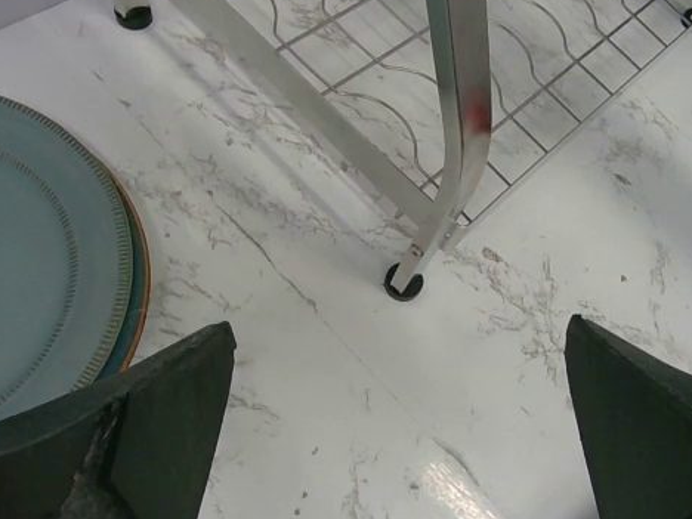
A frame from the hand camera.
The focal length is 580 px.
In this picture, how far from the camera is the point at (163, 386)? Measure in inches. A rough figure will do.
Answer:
Estimated at 4 in.
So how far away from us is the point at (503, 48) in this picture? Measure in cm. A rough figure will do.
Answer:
It's 45 cm away.
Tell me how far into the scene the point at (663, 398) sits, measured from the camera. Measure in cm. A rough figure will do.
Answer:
Maybe 9 cm.
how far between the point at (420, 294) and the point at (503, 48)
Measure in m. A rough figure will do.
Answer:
Somewhere around 0.22 m.
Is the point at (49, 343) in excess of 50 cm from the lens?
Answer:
Nope.
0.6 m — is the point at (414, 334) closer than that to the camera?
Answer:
Yep.
